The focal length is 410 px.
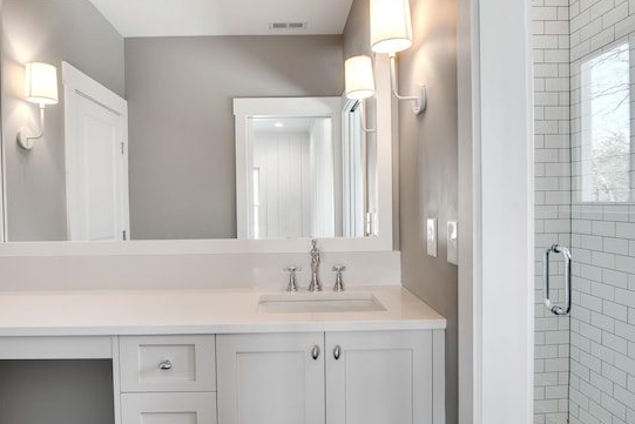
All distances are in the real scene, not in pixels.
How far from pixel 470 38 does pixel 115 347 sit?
1400mm

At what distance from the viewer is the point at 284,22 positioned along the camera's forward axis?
6.01ft

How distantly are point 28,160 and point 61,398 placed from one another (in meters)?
1.10

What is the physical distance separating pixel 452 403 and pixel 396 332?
0.87 feet

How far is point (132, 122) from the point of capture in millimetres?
1817

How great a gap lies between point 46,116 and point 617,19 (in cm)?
259

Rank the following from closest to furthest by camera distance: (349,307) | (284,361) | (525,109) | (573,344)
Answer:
(525,109), (284,361), (349,307), (573,344)

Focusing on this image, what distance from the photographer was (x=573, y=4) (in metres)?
2.12

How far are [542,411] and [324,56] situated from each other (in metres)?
2.12

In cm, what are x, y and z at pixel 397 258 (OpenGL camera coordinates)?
(35, -21, -184)

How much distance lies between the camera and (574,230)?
7.08 ft

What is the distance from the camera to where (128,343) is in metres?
1.29

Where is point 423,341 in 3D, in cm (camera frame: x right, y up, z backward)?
(34, -42, -134)

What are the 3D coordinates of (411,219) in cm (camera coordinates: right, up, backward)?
(38, -3, -169)

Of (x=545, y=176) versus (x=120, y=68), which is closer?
(x=120, y=68)

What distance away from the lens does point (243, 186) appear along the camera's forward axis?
1.85 meters

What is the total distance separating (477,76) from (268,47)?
41.6 inches

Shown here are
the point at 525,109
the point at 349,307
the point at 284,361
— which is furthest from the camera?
the point at 349,307

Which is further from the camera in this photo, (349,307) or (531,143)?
(349,307)

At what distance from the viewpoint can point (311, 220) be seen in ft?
6.09

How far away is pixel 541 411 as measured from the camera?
2.22 metres

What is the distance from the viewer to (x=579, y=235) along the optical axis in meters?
2.13

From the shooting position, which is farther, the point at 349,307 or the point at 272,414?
the point at 349,307
